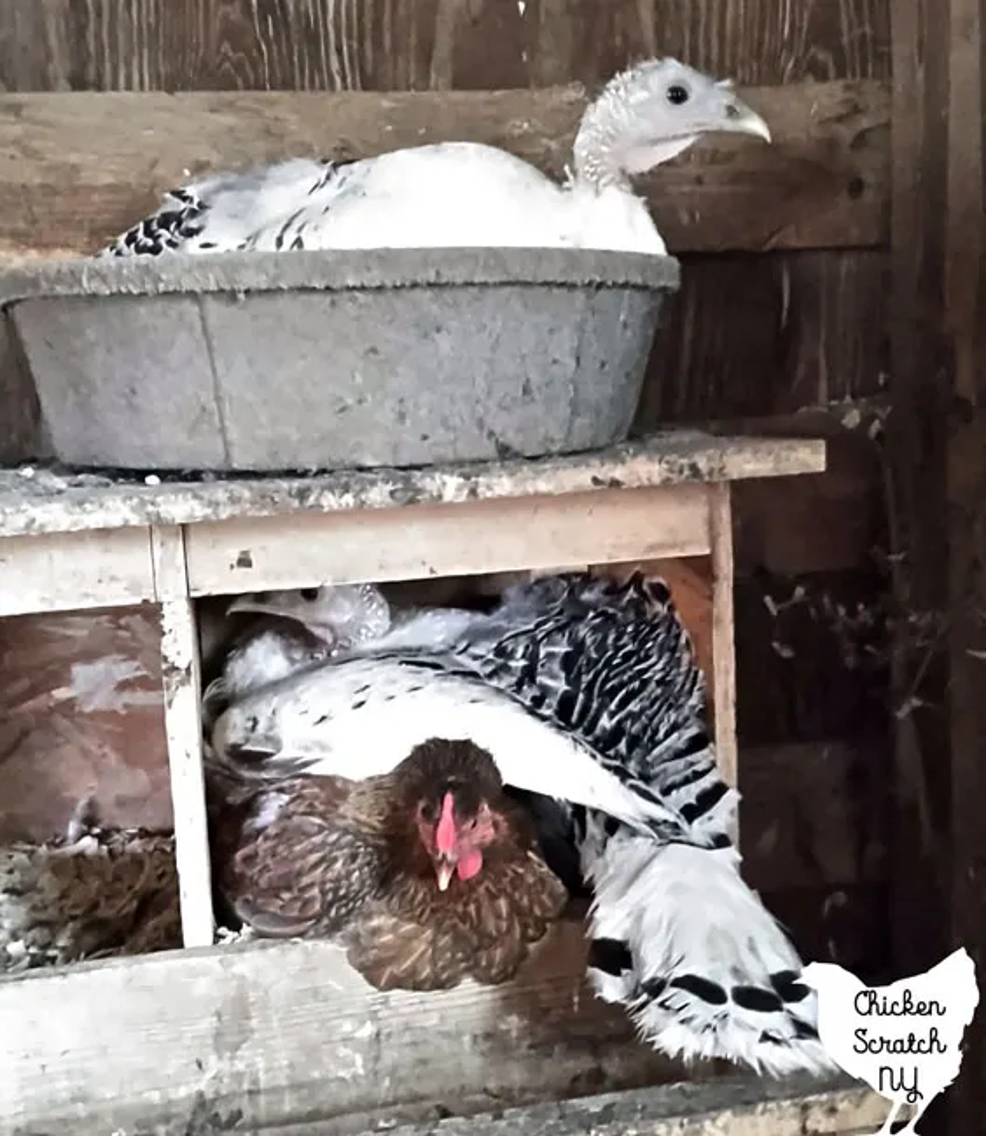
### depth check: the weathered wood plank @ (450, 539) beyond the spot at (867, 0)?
no

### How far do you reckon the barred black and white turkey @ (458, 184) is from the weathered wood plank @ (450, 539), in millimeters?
Approximately 217 millimeters.

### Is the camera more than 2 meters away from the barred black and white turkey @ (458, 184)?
no

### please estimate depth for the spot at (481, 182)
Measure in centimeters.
It's about 124.5 centimeters away.

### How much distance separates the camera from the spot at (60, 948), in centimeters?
Roughly 138.1 centimeters.

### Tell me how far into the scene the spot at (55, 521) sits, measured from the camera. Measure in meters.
Estimated at 1.170 meters.

